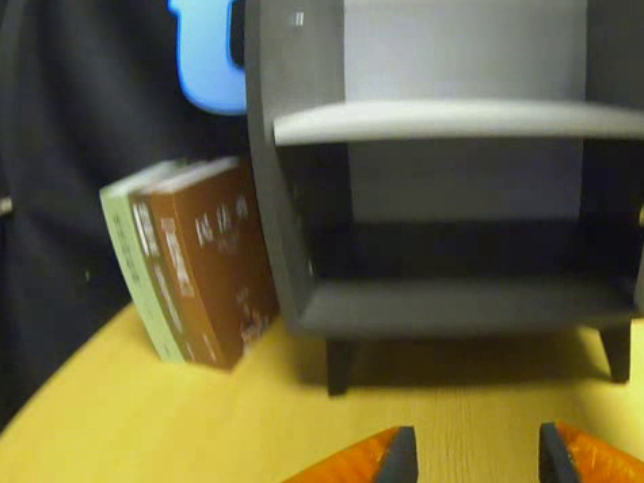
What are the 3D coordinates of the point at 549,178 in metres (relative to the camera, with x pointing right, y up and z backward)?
(0.323, 0.105, -0.554)

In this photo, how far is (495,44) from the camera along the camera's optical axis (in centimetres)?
52.3

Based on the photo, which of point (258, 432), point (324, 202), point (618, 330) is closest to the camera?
point (618, 330)

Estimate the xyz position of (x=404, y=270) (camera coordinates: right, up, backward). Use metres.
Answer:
(0.096, -0.039, -0.499)

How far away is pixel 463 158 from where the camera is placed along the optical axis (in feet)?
1.91

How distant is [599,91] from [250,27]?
17.39 inches

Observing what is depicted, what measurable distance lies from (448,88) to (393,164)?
14.9 cm

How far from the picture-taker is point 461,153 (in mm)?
579

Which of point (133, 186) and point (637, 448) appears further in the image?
point (133, 186)

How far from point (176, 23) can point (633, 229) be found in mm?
868

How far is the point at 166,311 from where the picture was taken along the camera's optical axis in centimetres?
54.8

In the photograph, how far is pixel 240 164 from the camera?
567 mm

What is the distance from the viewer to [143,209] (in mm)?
483

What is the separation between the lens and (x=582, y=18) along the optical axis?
467 millimetres

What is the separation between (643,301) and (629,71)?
288 mm

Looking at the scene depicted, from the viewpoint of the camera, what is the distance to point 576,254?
46.1cm

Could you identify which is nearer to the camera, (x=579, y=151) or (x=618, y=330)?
(x=618, y=330)

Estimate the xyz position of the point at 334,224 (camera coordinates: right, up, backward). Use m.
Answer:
(0.015, 0.024, -0.562)

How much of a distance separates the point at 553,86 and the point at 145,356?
0.76m

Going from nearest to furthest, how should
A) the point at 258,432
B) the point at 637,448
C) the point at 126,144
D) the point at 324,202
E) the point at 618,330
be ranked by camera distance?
the point at 637,448, the point at 618,330, the point at 258,432, the point at 324,202, the point at 126,144

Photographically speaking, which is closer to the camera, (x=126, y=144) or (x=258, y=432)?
(x=258, y=432)

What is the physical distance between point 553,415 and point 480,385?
3.79 inches

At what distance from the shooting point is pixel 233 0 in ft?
2.31
